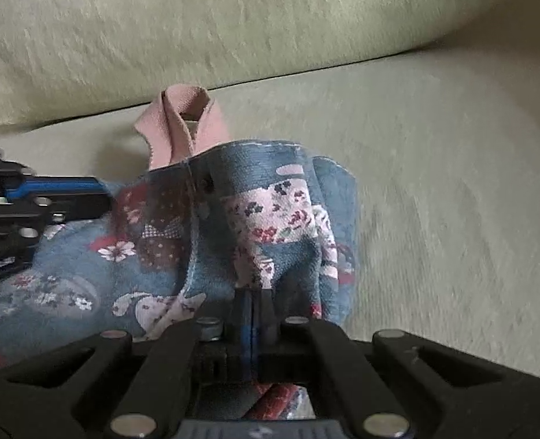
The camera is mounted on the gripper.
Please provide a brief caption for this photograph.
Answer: Robot gripper over patterned fabric
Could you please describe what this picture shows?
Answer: A black gripper is positioned at a blue fabric item with floral patches and a pink strap, which rests on a pale green upholstered surface, while part of another black mechanical device is visible at the left edge.
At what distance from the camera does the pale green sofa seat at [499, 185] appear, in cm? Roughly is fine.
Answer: 20
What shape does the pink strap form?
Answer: A loop
